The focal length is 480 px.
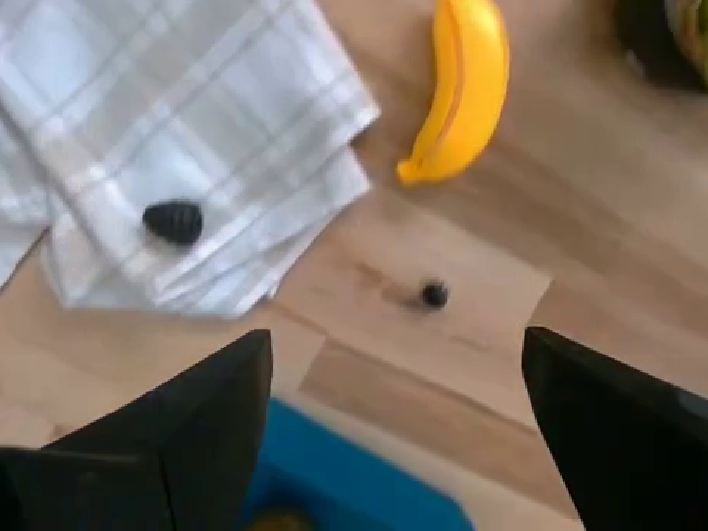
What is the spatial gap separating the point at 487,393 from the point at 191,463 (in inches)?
10.13

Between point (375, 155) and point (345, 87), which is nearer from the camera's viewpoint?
point (345, 87)

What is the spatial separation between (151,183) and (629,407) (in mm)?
232

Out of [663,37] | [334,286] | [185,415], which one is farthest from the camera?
[334,286]

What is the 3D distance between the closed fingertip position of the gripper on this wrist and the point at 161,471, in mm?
62

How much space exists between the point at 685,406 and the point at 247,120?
213 millimetres

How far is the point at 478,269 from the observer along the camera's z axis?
0.278 metres

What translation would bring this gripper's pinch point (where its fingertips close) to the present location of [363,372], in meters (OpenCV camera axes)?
(-0.006, 0.046, 0.180)

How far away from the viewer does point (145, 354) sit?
282 mm

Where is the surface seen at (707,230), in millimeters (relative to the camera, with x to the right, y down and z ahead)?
(209, -21, 280)

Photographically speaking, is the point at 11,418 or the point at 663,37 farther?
the point at 11,418

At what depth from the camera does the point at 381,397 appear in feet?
0.963

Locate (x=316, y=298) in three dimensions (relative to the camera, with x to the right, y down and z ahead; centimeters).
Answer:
(-2.2, 1.9, 27.8)

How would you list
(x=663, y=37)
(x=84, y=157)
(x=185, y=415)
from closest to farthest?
(x=185, y=415) → (x=663, y=37) → (x=84, y=157)

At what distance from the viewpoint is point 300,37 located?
8.62 inches

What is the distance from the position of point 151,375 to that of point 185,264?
0.088 m

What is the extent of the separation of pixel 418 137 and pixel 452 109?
0.078 ft

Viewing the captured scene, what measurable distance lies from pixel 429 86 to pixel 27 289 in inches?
9.94

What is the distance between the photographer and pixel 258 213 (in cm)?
24.9

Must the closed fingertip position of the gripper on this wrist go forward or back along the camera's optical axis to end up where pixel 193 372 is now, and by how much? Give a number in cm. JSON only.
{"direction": "back", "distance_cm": 2.7}

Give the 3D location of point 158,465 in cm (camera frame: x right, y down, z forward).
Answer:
(-2.4, 2.4, 5.8)

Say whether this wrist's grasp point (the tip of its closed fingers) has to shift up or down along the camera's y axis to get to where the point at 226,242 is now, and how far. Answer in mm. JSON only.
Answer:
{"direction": "up", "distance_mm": 31}

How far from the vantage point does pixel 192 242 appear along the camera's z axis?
9.35 inches

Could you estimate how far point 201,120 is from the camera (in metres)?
0.235

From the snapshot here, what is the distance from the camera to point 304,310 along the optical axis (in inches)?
11.02

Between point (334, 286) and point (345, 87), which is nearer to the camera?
point (345, 87)

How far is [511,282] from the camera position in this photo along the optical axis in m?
0.281
